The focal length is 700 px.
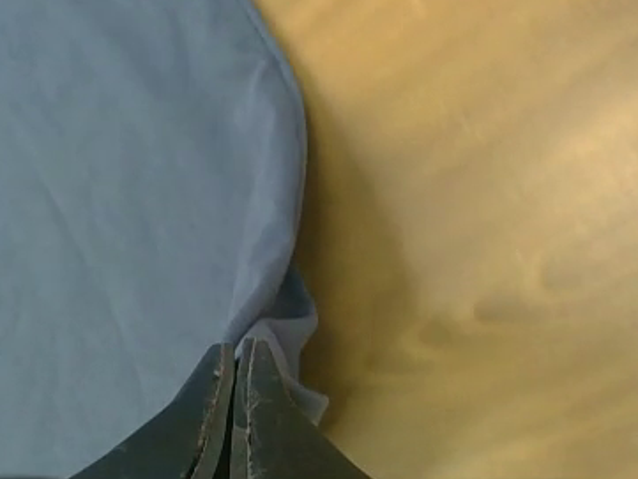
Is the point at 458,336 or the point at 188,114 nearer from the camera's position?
the point at 458,336

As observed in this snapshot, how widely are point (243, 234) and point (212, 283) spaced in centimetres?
2.3

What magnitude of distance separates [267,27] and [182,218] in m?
0.081

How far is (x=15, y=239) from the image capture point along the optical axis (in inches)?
12.05

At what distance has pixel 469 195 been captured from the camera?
0.782 feet

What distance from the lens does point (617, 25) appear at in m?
0.226

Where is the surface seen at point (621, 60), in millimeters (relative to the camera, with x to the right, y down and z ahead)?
(93, -55, 225)

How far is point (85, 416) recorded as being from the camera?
282 mm

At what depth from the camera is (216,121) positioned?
0.273m

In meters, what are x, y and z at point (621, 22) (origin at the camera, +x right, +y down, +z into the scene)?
(0.093, -0.067, 0.226)

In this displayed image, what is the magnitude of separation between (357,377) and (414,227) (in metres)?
0.056

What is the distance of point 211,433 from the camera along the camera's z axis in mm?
92

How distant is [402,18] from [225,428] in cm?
19.2

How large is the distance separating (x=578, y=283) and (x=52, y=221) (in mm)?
213

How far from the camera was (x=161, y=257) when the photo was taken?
276mm

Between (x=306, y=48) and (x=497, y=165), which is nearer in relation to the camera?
(x=497, y=165)

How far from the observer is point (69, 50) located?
30.6 centimetres

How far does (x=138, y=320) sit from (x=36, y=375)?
60 millimetres

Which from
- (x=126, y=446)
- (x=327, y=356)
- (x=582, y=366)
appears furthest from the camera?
(x=327, y=356)

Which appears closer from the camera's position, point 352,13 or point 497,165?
point 497,165

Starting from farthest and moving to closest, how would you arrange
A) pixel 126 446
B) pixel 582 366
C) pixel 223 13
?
pixel 223 13 > pixel 582 366 > pixel 126 446

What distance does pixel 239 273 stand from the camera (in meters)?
0.258

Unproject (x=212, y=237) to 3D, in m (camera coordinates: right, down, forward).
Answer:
(-0.041, -0.001, 0.268)
